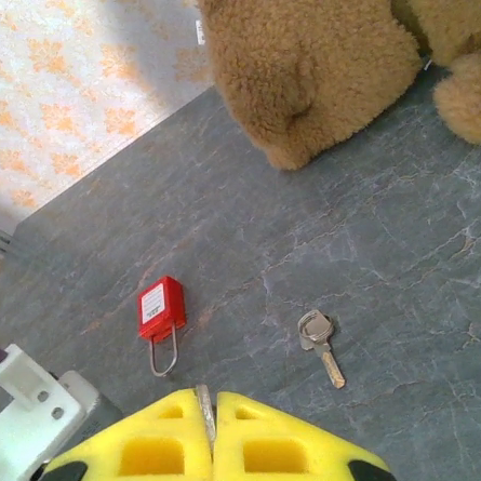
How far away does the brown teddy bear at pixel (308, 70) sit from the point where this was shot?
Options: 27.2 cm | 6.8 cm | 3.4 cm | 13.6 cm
27.2 cm
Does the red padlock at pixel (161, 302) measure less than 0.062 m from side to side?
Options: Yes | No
Yes
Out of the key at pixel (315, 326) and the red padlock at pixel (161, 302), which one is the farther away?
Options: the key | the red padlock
the red padlock
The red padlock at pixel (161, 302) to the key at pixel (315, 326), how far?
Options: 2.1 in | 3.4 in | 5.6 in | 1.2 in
5.6 in
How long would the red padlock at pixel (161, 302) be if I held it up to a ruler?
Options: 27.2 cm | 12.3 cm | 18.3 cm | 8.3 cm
8.3 cm
